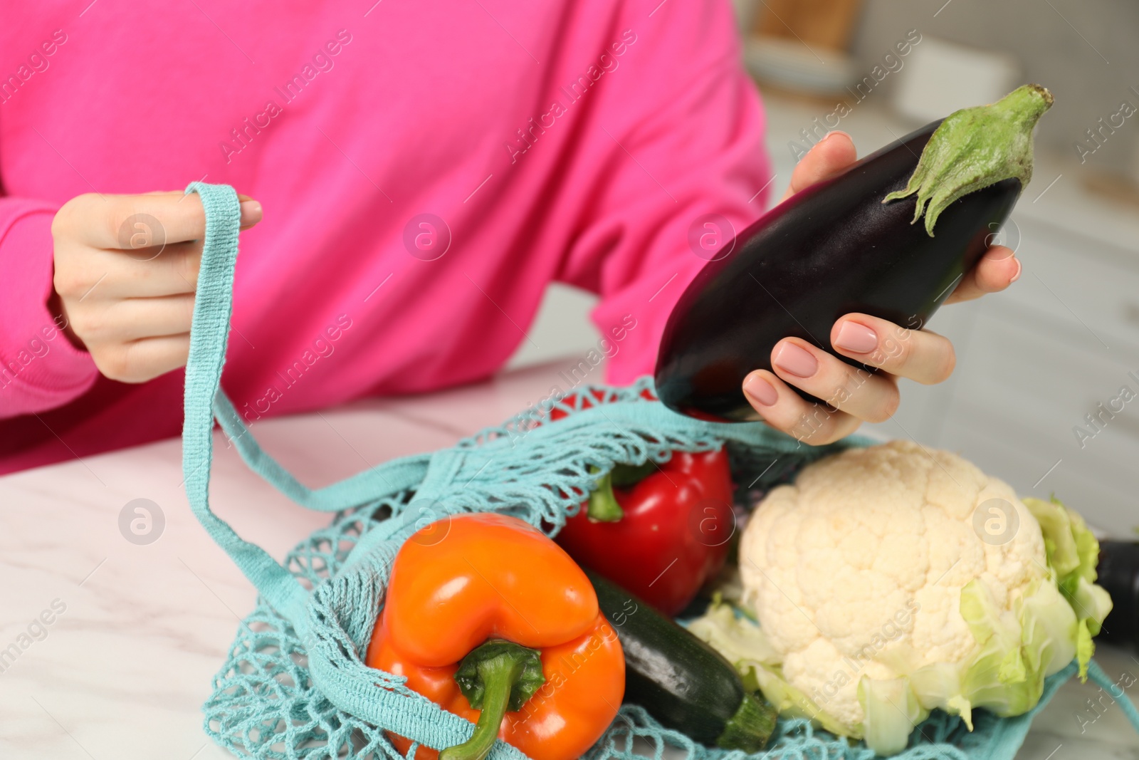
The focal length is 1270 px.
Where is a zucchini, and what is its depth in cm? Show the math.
Location: (683, 676)
Edge pixels: (584, 569), (760, 748)
Span in the image = √((760 − 584)² + (748 − 569)²) = 251 px
Actual span ≈ 11.2 cm
Distance from the camera = focal length × actual span ÷ span in the image = 1270 × 11.2 ÷ 251 = 56.7 cm
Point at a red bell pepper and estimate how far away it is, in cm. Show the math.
Location: (656, 526)
Edge pixels: (579, 560), (732, 492)
Span in the image = √((732 − 579)² + (560 − 492)²) = 167 px
Actual span ≈ 8.4 cm
Distance from the camera = focal length × actual span ÷ span in the image = 1270 × 8.4 ÷ 167 = 63.9 cm
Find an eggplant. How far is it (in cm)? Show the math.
Location: (850, 252)
Edge pixels: (658, 385), (1051, 98)
Span in the image = √((1051 − 658)² + (385 − 98)²) = 487 px
Actual span ≈ 21.4 cm
Distance from the camera = focal length × actual span ÷ span in the image = 1270 × 21.4 ÷ 487 = 55.8 cm
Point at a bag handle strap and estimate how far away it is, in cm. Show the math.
Location: (206, 391)
Edge pixels: (196, 182), (282, 613)
Span in the image = √((282 − 196)² + (613 − 182)²) = 439 px
Actual span ≈ 19.3 cm
Distance from the camera = focal length × actual span ÷ span in the image = 1270 × 19.3 ÷ 439 = 55.8 cm
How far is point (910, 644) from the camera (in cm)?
56.7
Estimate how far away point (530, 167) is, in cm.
86.1
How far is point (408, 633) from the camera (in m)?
0.52
